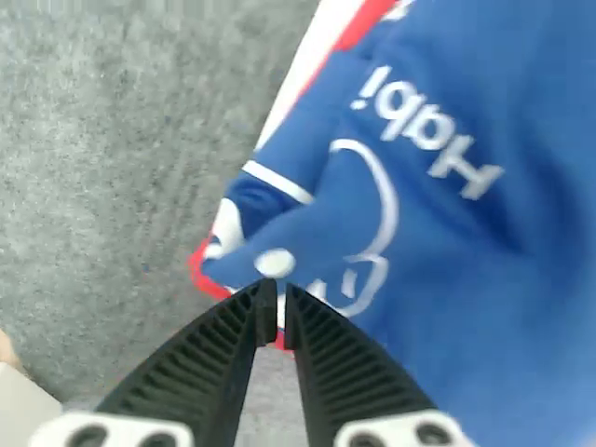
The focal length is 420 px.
Please tell me the depth of the surface at 270,291 as seen from the camera. (in cm) No need to be exact. Spell it out.

thirteen centimetres

Depth of the surface at 343,369 from the viewer? (in cm) No need to be exact. Spell it out.

nine centimetres

How far does the camera sit from the surface at 6,70? (in cm) No need to be exact. Spell it out.

nineteen centimetres

Does the surface at 101,323 appear deeper in the image than the surface at 264,416?

no

How far from the camera would you say the surface at 188,152 is? (in cm) No need to be exact. Spell it out.

twenty-one centimetres

What distance is the surface at 67,392 from the camera at? (in cm) No need to be exact. Spell it out.

twenty-four centimetres

Distance between the surface at 270,291 and the surface at 343,369 please
(in cm) No need to be exact. Spell it out.

four centimetres

